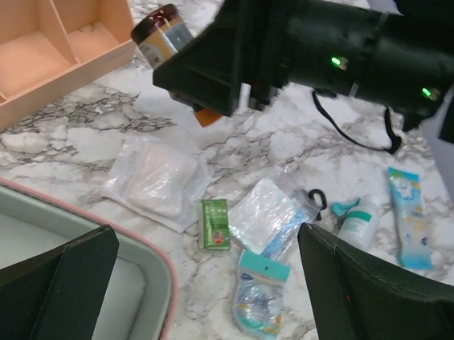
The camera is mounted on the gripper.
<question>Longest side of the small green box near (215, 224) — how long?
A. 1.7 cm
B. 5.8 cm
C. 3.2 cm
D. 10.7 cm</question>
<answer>B</answer>
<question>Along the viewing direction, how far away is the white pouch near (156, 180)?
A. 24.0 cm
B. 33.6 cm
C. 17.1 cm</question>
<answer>B</answer>
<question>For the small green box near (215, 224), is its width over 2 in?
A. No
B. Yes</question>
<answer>A</answer>
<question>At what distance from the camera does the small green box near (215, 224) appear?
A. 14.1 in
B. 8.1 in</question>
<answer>A</answer>
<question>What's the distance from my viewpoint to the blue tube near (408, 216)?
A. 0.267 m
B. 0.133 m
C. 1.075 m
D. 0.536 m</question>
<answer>D</answer>
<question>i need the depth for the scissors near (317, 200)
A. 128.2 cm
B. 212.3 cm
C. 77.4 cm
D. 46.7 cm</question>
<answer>D</answer>
